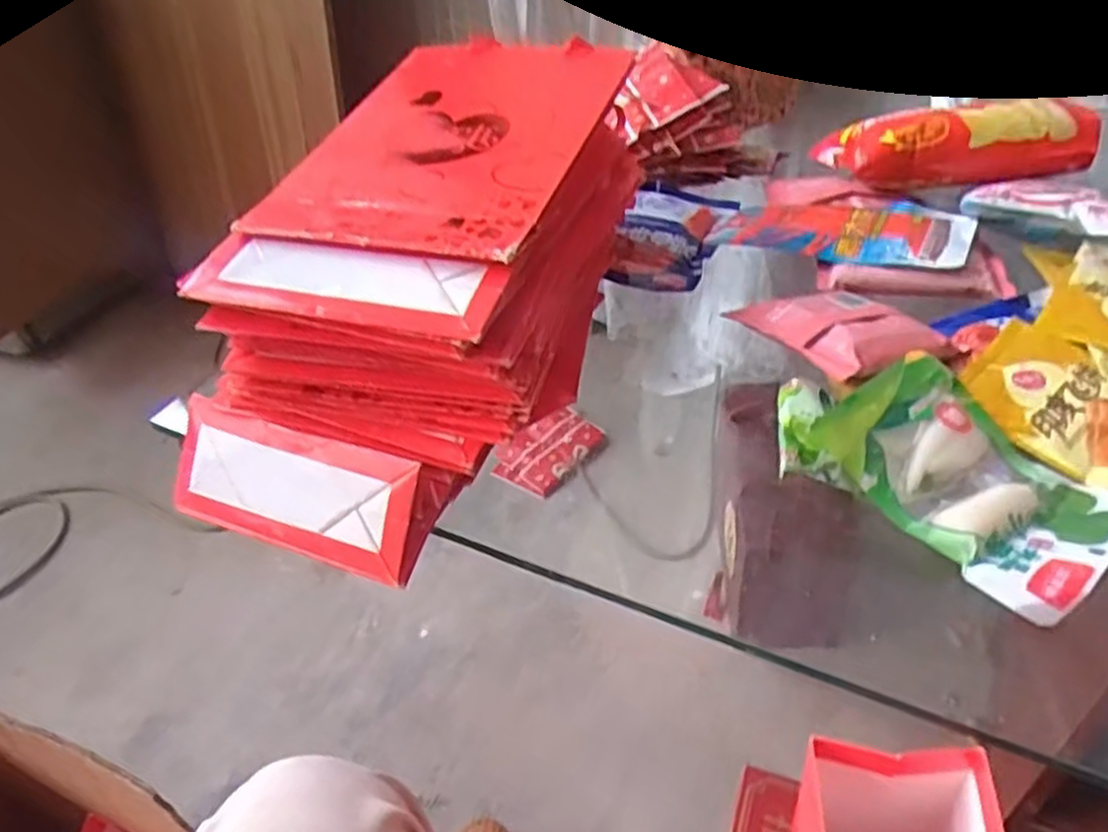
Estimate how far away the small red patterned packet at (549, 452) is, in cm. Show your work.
Edges: (510, 483), (585, 418)
Actual size: about 14.7 cm
Size in pixels = sqrt((585 - 510)^2 + (483 - 418)^2) = 99 px
Focal length: about 770 px
Distance = focal length * actual size / size in pixels = 770 * 14.7 / 99 = 114.3 cm
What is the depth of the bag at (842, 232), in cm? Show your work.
Edges: (716, 227), (974, 240)
Actual size: about 21.4 cm
Size in pixels = sqrt((974 - 716)^2 + (240 - 227)^2) = 258 px
Distance = focal length * actual size / size in pixels = 770 * 21.4 / 258 = 63.9 cm
